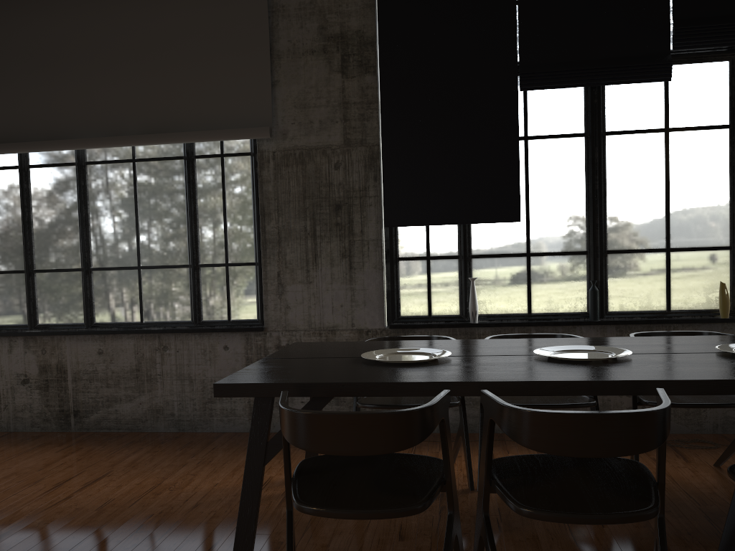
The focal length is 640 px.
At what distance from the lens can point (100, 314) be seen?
629 cm

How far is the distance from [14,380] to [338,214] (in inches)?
144

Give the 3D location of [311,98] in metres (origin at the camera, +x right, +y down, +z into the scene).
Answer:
(-0.51, -1.80, 5.79)

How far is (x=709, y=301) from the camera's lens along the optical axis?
18.1 ft

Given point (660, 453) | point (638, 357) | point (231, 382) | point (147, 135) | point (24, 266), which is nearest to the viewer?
point (660, 453)

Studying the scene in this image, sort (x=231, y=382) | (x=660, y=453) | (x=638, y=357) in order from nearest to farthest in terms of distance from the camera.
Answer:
(x=660, y=453)
(x=231, y=382)
(x=638, y=357)

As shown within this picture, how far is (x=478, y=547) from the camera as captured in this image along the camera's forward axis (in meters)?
2.92

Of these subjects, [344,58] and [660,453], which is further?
[344,58]

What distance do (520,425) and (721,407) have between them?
2284 millimetres

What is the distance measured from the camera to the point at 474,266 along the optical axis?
19.0 feet

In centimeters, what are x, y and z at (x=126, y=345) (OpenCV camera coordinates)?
(-233, 48, 616)

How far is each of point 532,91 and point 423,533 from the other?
12.8ft

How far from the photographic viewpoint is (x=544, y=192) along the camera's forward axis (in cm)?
567

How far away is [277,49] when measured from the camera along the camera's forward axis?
19.1ft

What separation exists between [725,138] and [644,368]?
3.35 meters

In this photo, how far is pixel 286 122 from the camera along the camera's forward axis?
5835mm

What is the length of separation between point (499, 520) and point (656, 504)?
1.47 m

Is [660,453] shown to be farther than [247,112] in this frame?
No

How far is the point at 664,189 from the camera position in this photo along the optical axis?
5529 mm

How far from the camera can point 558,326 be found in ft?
18.4

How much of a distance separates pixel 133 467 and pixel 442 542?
2.75 m

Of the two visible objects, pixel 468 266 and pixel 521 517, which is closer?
pixel 521 517

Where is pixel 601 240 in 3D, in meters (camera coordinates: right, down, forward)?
(2.05, -0.49, 5.59)
